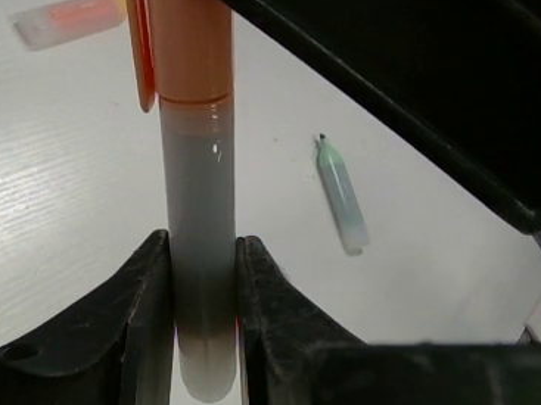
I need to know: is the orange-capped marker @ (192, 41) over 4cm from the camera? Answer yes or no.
yes
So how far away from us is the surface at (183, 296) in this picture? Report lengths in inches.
approx. 4.3in
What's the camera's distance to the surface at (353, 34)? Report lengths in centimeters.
approx. 8.7cm
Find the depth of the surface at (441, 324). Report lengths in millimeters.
approx. 512mm
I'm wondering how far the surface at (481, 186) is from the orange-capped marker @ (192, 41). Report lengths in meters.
approx. 0.052m
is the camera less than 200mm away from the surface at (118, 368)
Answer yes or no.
yes
